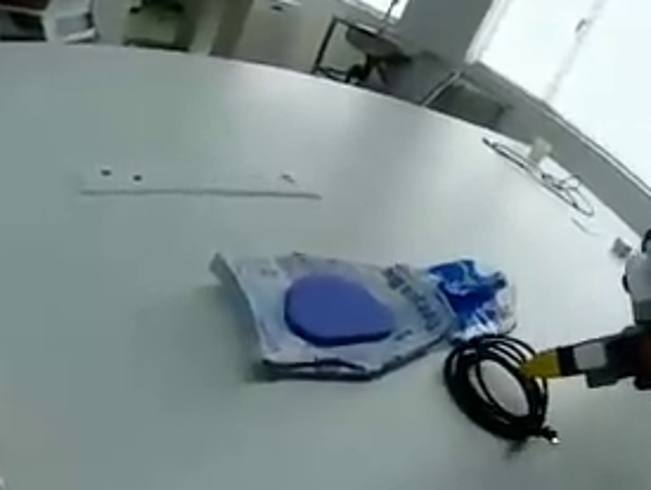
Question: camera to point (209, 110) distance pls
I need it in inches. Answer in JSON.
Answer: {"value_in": 29}

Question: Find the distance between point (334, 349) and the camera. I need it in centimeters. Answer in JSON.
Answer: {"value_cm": 39}

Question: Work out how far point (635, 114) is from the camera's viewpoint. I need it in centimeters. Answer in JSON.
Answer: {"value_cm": 211}

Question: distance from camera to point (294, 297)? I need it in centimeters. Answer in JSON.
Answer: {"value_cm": 41}

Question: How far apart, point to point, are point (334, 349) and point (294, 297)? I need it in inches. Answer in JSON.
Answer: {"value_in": 2}

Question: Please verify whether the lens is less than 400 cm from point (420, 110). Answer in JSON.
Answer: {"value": true}

